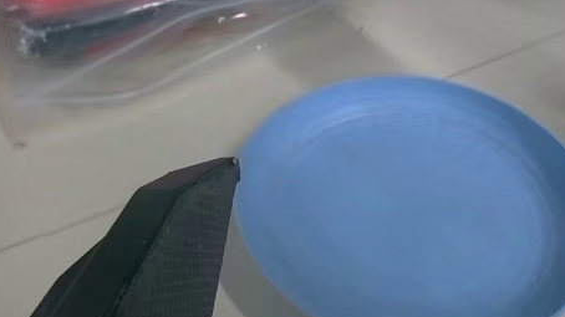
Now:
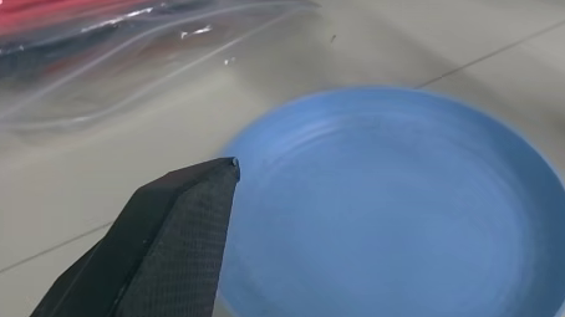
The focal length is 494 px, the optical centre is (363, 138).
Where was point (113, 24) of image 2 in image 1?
[155, 7]
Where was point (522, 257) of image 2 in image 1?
[542, 241]
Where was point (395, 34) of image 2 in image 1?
[421, 28]
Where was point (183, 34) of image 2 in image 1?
[220, 18]
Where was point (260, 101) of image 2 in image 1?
[291, 86]
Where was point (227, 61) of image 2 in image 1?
[259, 46]
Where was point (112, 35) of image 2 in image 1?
[153, 17]
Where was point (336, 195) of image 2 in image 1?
[364, 177]
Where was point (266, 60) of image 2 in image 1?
[297, 48]
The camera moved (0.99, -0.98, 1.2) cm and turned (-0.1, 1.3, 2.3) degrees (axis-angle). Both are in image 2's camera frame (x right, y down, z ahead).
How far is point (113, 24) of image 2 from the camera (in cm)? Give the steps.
In image 1: (155, 7)
Lens distortion: small
Without the rotation = (155, 7) rotated by (0.1, -1.3, -2.3) degrees = (136, 14)
Shift in x = 136 - 113 = 23 px
Pixels from centre = 136 - 363 = -227 px
Depth = (focal length * move right - pixels from centre * move ahead) / shift = (494 * 0.99 - (-227) * 1.2) / 23 = (489.06 - (-272.4)) / 23 = 761.46 / 23 = 33.1 cm
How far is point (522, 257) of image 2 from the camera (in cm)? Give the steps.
In image 1: (542, 241)
Lens distortion: small
Without the rotation = (542, 241) rotated by (0.1, -1.3, -2.3) degrees = (533, 232)
Shift in y = 232 - 257 = -25 px
Pixels from centre = 232 - 138 = 94 px
Depth = (focal length * move down - pixels from centre * move ahead) / shift = (494 * (-0.98) - 94 * 1.2) / (-25) = (-484.12 - 112.8) / (-25) = -596.92 / (-25) = 23.9 cm
